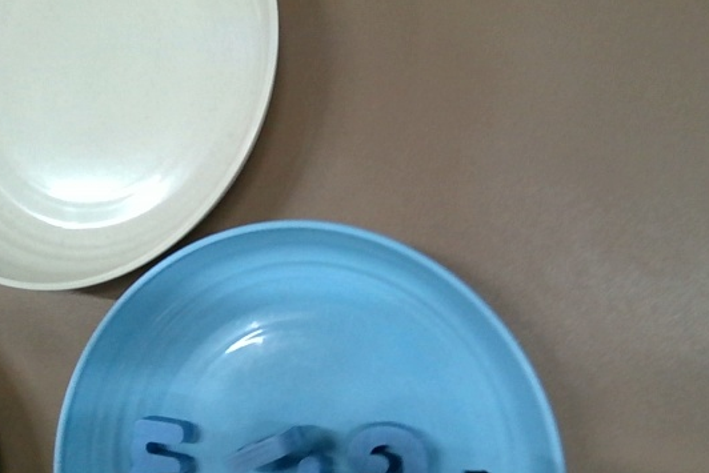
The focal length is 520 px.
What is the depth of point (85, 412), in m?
0.214
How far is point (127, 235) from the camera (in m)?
0.228
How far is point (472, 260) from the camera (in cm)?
21.0
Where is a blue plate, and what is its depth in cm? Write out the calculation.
Location: (312, 308)
Edge pixels: (60, 417), (552, 417)
Apparent span = 552 - 60 = 492 px
Actual span ≈ 19.2 cm
Depth = focal length * actual span / apparent span = 520 * 19.2 / 492 = 20.3 cm
